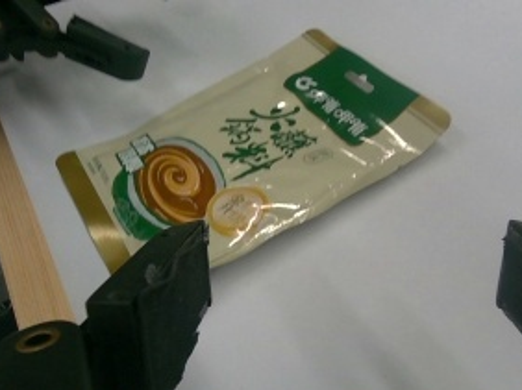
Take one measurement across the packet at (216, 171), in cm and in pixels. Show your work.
Actual span ≈ 18.3 cm
Endpoints: (90, 235), (396, 82)
Span in pixels = √((396 - 90)² + (235 - 82)²) = 342 px
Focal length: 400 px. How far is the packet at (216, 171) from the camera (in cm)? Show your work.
Depth = focal length · actual span / span in pixels = 400 · 18.3 / 342 = 21.4 cm
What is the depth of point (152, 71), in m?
0.28
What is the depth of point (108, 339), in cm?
6.5
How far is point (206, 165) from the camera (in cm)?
20.8
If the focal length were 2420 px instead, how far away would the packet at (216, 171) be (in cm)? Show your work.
Depth = focal length · actual span / span in pixels = 2420 · 18.3 / 342 = 129.5 cm
